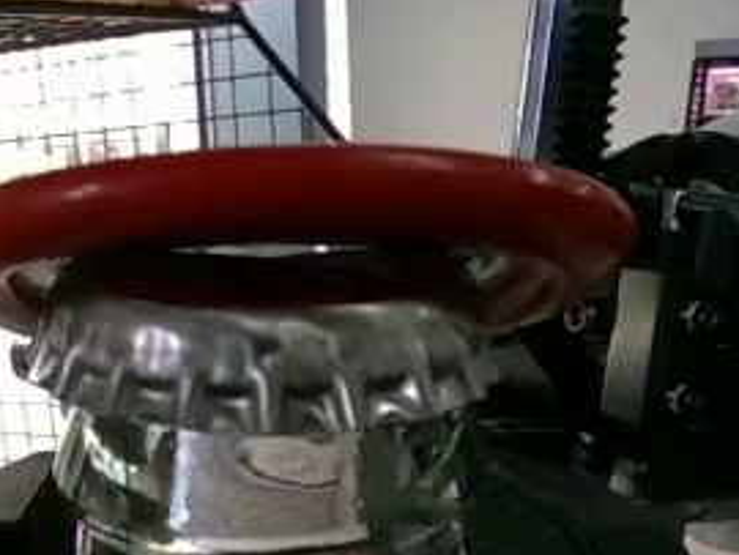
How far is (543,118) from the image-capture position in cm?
16.0

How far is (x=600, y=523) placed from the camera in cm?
7.6

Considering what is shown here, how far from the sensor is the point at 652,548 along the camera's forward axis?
74 mm

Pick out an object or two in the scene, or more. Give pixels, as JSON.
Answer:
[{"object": "cap", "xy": [258, 364]}]

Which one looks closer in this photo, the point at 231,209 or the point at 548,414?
the point at 231,209

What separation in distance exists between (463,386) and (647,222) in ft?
0.256

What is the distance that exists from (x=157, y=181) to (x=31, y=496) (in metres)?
0.031

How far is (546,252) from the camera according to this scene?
0.229 ft

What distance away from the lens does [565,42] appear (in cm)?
15.6

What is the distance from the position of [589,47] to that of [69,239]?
0.355 ft

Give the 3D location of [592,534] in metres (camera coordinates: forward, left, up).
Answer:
(0.075, -0.015, -0.017)

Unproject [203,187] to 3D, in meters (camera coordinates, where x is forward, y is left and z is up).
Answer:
(0.062, 0.009, 0.005)

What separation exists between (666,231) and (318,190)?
86 mm

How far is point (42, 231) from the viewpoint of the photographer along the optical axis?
63 millimetres

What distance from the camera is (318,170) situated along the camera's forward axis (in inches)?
2.45

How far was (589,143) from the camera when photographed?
0.160 m
